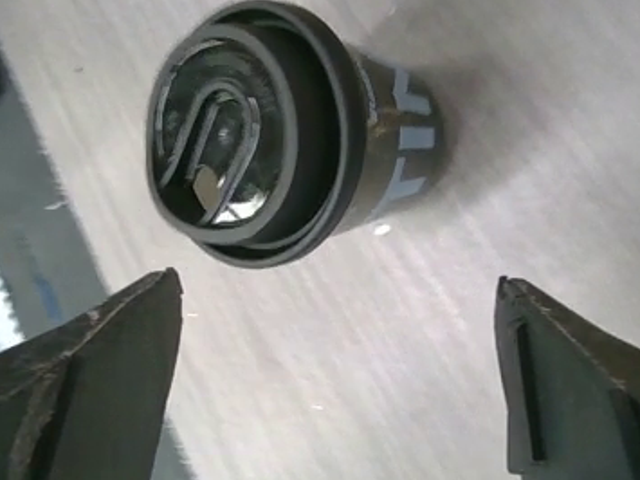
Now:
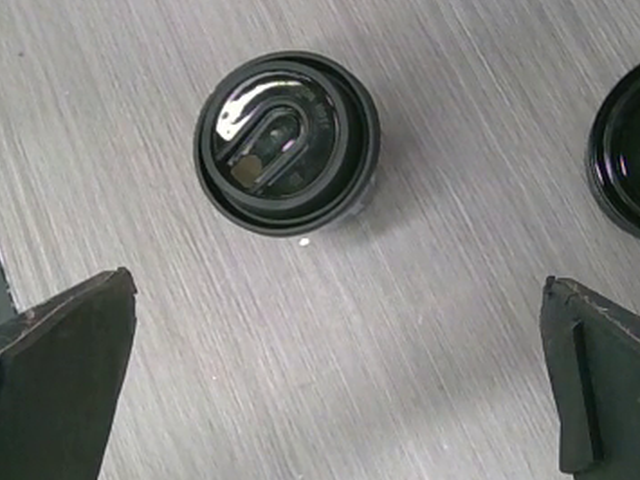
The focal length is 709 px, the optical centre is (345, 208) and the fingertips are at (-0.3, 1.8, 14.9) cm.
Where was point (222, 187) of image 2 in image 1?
[174, 220]
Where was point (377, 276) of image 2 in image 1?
[479, 264]
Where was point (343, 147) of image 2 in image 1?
[293, 134]
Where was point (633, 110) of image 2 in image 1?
out of view
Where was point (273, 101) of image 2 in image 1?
[208, 87]
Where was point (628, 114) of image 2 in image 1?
out of view
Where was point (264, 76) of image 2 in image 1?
[193, 54]
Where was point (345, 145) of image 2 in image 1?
[295, 130]
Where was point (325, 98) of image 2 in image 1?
[262, 68]
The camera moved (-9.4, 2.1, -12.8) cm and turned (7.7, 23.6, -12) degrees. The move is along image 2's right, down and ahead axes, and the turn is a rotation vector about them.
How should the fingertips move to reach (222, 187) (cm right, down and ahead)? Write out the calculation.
In image 1: (174, 220)
Lens distortion: small
With the camera's turn undone = (174, 220) rotated by (-7.7, -23.6, 12) degrees = (-204, 250)
Parallax in x = -204 − 222 = -426 px
Pixels from centre = -204 − 345 = -549 px
Depth = (focal length × move right − pixels from centre × move ahead) / parallax = (709 × (-9.4) − (-549) × (-12.8)) / (-426) = (-6664.6 − 7027.2) / (-426) = -13691.8 / (-426) = 32.1 cm
Right of the camera = (x − centre x) × depth / focal length = (222 − 345) × 32.1 / 709 = -5.6 cm
Down from the camera = (y − centre y) × depth / focal length = (187 − 208) × 32.1 / 709 = -1.0 cm
Offset = (right, down, depth) − fingertips = (-5.6, -1.0, 32.1) − (-0.3, 1.8, 14.9) = (-5.3, -2.8, 17.2) cm
Would the fingertips close on that exact spot? no
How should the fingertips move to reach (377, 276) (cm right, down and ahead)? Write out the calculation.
In image 1: (479, 264)
Lens distortion: small
With the camera's turn undone = (479, 264) rotated by (-7.7, -23.6, 12) degrees = (158, 360)
Parallax in x = 158 − 377 = -219 px
Pixels from centre = 158 − 345 = -187 px
Depth = (focal length × move right − pixels from centre × move ahead) / parallax = (709 × (-9.4) − (-187) × (-12.8)) / (-219) = (-6664.6 − 2393.6) / (-219) = -9058.2 / (-219) = 41.4 cm
Right of the camera = (x − centre x) × depth / focal length = (377 − 345) × 41.4 / 709 = 1.9 cm
Down from the camera = (y − centre y) × depth / focal length = (276 − 208) × 41.4 / 709 = 4.0 cm
Offset = (right, down, depth) − fingertips = (1.9, 4.0, 41.4) − (-0.3, 1.8, 14.9) = (2.2, 2.2, 26.5) cm
Would the fingertips close on that exact spot? no
